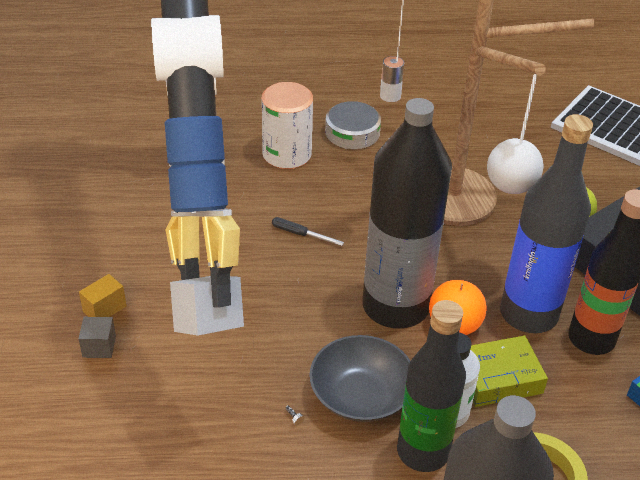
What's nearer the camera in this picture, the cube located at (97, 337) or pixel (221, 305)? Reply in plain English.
Pixel (221, 305) is nearer the lens.
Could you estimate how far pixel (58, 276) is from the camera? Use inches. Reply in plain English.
Around 50.4 inches.
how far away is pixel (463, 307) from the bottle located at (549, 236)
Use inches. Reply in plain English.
The distance is about 5.5 inches.
